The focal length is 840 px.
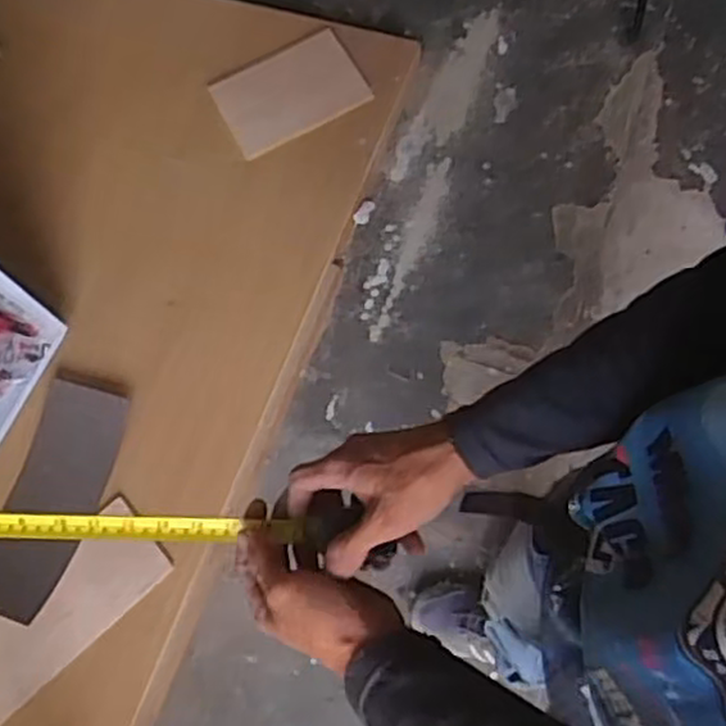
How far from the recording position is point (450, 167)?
1.661m

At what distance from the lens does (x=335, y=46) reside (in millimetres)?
1694

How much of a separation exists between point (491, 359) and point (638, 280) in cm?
31.0

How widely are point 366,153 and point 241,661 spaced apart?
975mm

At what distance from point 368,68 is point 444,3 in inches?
10.17

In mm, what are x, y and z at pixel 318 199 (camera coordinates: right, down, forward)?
(-89, -329, 1670)

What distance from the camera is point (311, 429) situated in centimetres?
155.0

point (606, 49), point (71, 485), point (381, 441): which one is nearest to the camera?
point (381, 441)

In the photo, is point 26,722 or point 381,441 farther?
point 26,722

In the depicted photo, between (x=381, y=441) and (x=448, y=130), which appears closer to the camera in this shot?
(x=381, y=441)

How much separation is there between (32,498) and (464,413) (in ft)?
3.731

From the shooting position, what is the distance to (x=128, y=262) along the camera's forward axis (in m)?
1.647

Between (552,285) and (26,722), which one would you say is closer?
(26,722)

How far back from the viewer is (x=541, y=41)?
5.575ft

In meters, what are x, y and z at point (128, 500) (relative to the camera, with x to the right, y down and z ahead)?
(-0.403, 0.237, 1.460)

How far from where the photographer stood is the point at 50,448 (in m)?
1.491

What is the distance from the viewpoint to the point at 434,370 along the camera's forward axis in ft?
5.080

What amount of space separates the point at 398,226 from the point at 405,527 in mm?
1154

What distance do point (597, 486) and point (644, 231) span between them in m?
1.142

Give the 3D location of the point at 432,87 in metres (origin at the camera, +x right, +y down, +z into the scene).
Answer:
(0.144, -0.566, 1.696)

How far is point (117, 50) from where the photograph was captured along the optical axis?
176.2cm

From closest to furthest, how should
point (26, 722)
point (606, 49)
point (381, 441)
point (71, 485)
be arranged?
point (381, 441), point (26, 722), point (71, 485), point (606, 49)

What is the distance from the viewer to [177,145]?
67.70 inches
